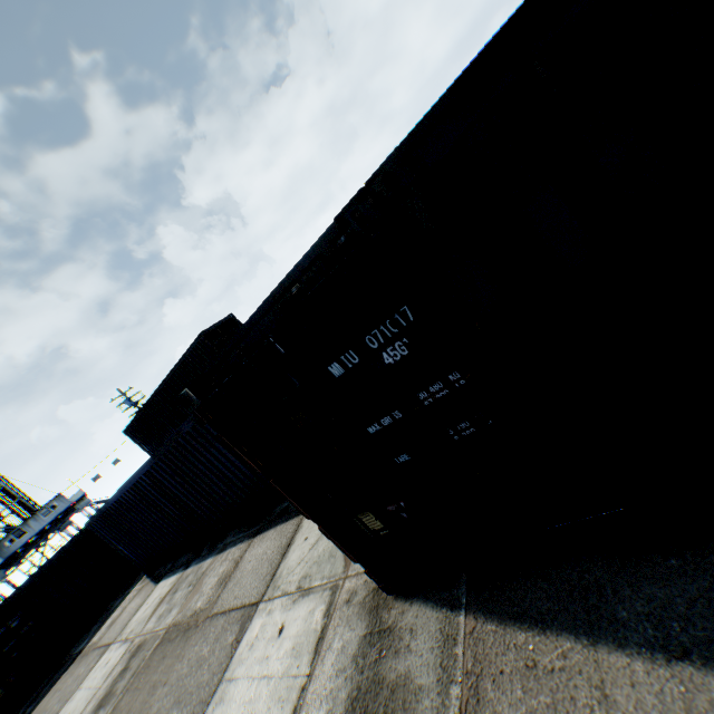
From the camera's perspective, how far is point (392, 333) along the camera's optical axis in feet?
7.90

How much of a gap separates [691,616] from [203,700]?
228 inches

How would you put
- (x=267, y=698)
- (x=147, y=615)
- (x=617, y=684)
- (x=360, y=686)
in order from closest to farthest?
(x=617, y=684)
(x=360, y=686)
(x=267, y=698)
(x=147, y=615)

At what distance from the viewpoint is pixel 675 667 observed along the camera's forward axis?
1.92 meters

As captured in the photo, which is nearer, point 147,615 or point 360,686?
point 360,686

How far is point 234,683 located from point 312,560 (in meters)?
1.66

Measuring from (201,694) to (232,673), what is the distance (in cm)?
66

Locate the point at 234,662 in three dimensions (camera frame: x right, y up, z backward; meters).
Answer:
(-1.70, -4.25, -4.97)

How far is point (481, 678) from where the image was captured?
8.42 ft

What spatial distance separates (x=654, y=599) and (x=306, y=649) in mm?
3613

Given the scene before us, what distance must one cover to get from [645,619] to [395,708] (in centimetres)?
201

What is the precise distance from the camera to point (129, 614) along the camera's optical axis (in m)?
11.1

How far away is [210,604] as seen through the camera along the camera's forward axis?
23.4 feet

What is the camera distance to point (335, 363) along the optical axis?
2674 millimetres

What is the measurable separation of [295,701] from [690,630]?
3.60 m

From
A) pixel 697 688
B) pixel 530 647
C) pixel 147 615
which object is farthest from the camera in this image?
pixel 147 615

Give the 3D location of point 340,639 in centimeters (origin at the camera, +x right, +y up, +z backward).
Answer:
(-17, -305, -385)

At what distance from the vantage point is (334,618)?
418 cm

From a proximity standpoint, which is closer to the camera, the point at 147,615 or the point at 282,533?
the point at 282,533

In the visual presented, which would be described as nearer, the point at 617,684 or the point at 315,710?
the point at 617,684

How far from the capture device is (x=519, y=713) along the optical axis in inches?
88.9

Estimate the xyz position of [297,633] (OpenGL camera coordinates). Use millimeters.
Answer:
(-746, -3453, -4465)

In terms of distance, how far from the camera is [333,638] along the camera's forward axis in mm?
3943
